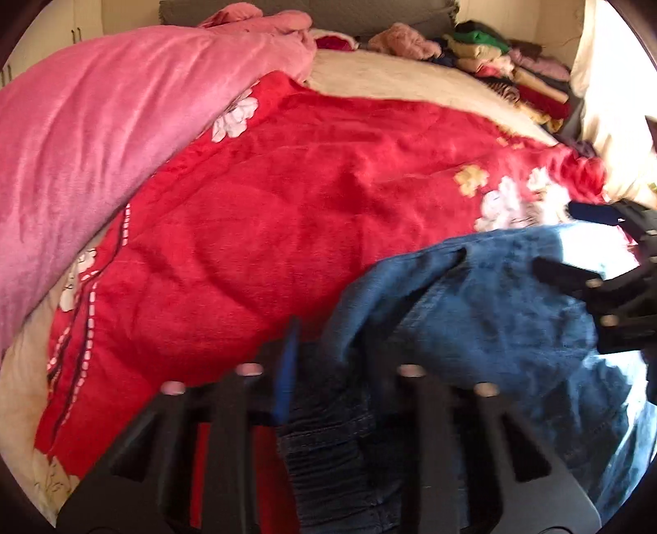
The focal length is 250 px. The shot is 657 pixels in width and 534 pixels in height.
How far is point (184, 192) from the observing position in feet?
0.62

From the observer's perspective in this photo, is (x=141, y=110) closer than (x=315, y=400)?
No

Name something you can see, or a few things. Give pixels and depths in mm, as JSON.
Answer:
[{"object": "pants", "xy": [472, 321], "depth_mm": 111}]

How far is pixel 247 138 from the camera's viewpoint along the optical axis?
250 millimetres

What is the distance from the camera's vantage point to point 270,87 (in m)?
0.29

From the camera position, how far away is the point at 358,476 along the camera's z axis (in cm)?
7.6

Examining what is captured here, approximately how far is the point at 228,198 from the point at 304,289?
89mm

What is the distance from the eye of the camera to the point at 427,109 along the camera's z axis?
0.965 feet

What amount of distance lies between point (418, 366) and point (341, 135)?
23.7 centimetres

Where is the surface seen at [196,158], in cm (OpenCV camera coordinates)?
(-14.0, -11.5, 22.5)

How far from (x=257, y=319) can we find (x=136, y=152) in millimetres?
204

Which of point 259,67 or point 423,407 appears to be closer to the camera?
point 423,407

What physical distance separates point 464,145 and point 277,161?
0.742 ft

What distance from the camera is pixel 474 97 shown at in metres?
0.60

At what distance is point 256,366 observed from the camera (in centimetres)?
8.0

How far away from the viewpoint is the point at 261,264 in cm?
14.1

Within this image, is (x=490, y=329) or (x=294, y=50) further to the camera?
(x=294, y=50)

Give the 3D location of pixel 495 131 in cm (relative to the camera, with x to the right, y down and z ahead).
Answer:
(26.5, -21.2, 29.3)
